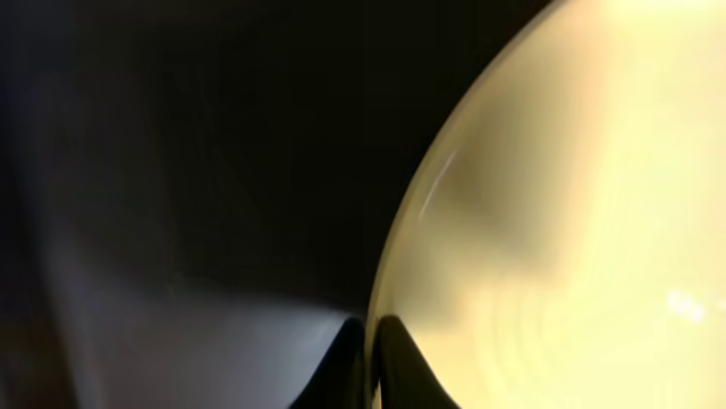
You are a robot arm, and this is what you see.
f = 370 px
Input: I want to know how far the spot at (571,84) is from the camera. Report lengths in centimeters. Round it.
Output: 9 centimeters.
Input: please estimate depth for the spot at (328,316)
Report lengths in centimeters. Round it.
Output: 10 centimeters.
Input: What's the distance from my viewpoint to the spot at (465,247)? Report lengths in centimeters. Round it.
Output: 10 centimeters.
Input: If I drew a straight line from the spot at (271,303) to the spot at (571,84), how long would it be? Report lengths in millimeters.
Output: 94 millimeters.
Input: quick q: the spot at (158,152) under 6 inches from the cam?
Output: Yes.
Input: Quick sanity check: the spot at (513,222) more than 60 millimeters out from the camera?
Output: Yes.
